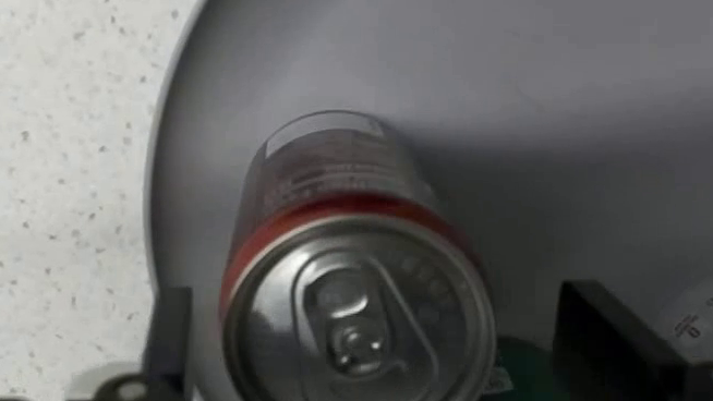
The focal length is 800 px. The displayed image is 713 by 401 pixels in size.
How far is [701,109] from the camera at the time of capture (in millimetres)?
262

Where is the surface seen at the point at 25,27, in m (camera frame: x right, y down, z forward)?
(-0.100, -0.053, 0.233)

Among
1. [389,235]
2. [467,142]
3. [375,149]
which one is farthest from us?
[467,142]

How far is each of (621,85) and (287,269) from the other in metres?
0.145

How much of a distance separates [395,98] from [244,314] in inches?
4.42

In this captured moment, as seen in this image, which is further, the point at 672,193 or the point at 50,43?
the point at 672,193

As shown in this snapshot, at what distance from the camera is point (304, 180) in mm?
174

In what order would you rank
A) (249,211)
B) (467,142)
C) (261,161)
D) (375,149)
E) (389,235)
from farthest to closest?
(467,142) > (261,161) > (375,149) > (249,211) > (389,235)

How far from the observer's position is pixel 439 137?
0.255 metres

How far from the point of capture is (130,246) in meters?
0.256

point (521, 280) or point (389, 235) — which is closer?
point (389, 235)

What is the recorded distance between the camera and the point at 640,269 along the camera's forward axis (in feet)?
0.903

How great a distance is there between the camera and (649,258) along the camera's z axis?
10.82 inches

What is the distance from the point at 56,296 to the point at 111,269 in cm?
2.2

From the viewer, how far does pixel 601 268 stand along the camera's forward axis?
0.274m

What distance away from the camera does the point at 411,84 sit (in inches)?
9.81

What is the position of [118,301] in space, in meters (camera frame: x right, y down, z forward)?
(-0.080, 0.034, 0.260)

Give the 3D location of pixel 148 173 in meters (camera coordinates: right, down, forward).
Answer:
(-0.062, -0.008, 0.232)

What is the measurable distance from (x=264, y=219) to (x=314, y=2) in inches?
3.78

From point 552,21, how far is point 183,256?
5.18 inches

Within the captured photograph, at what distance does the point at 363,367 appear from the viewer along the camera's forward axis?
0.159 meters

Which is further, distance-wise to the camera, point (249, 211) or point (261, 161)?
point (261, 161)

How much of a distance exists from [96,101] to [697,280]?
0.659 feet
